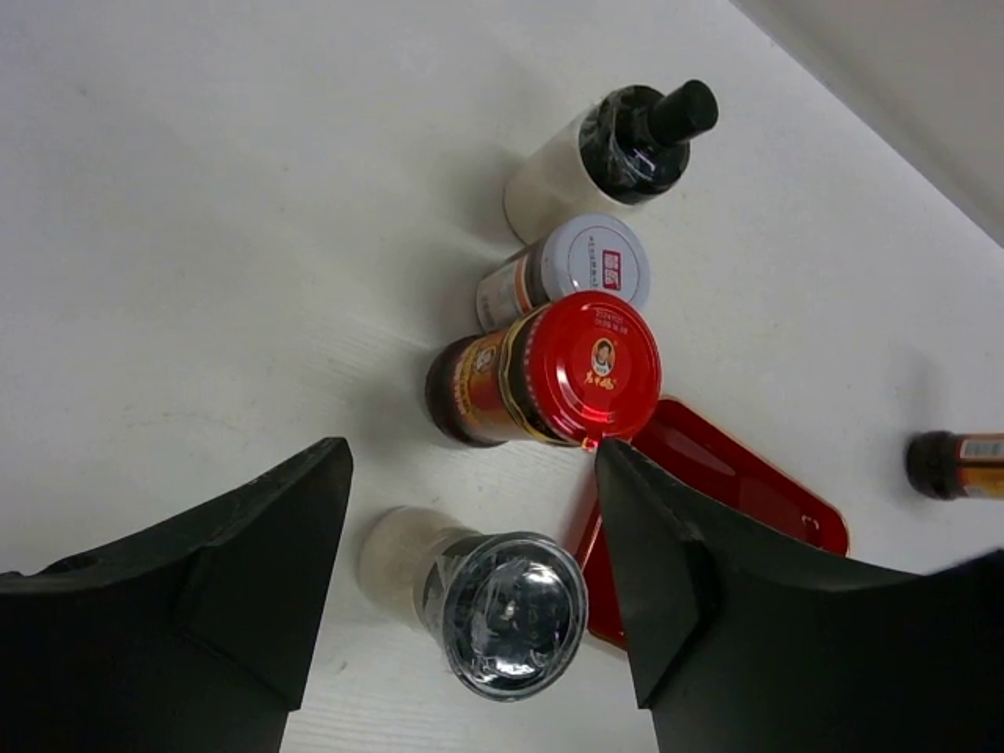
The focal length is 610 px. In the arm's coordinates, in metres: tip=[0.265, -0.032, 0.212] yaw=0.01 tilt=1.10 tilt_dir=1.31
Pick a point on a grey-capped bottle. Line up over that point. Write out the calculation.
Grey-capped bottle: at (499, 609)
Going straight down, the gripper lands at: (305, 468)
Offset right in the image ≈ 0.046 m
Offset up in the image ≈ -0.054 m
Image right, in the arm's axes = (cos(yaw), sin(yaw)) = (cos(0.01), sin(0.01)) = (1.000, 0.010)
Image up, in the arm's axes = (-sin(yaw), cos(yaw)) = (-0.010, 1.000)
Move = offset right × image right + offset up × image up = 0.046 × (1.000, 0.010) + (-0.054) × (-0.010, 1.000) = (0.047, -0.054) m
New position = tip + move = (0.265, -0.032) + (0.047, -0.054) = (0.312, -0.086) m
Distance to move = √(0.047² + (-0.054)²) = 0.072 m
Already lined up (within 0.02 m)? 0.072 ≥ 0.02, so no
